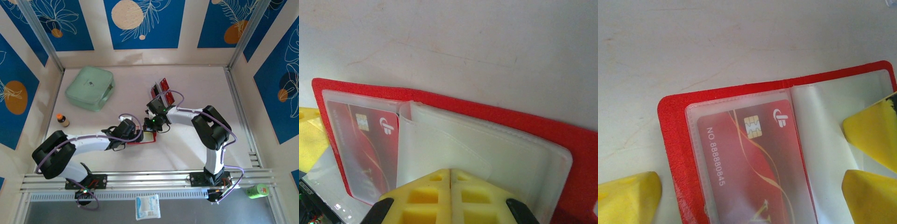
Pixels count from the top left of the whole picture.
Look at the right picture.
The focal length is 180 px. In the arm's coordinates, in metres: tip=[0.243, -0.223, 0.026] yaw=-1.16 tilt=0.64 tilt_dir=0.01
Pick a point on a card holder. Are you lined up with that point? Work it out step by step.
Card holder: pixel (673, 140)
Going straight down, the gripper lands at: (750, 179)
Error right in the image: about -0.038 m
Error up in the image: about 0.021 m
Image right, in the arm's axes = (cos(yaw), sin(yaw)) = (cos(-1.16), sin(-1.16)) = (0.399, -0.917)
Image up, in the arm's axes = (-sin(yaw), cos(yaw)) = (0.917, 0.399)
Move = error right * image right + error up * image up = -0.038 * (0.399, -0.917) + 0.021 * (0.917, 0.399) = (0.004, 0.043) m
New position = tip + move = (0.243, -0.223) + (0.004, 0.043) = (0.247, -0.180) m
Distance to move = sqrt(0.004^2 + 0.043^2) = 0.043 m
Lined up (within 0.02 m)? 0.043 >= 0.02, so no
